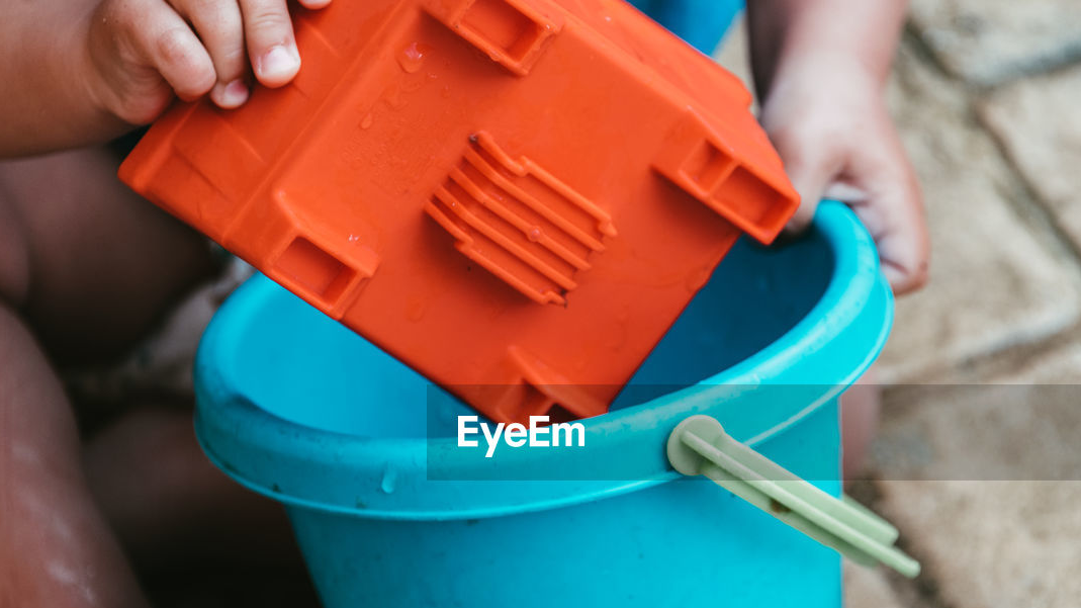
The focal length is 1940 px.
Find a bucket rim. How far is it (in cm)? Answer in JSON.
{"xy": [366, 460], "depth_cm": 48.5}
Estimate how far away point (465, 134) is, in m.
0.500
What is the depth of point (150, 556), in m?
0.660
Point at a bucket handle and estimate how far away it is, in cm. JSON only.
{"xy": [786, 495], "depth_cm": 48.4}
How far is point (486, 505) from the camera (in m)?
0.482
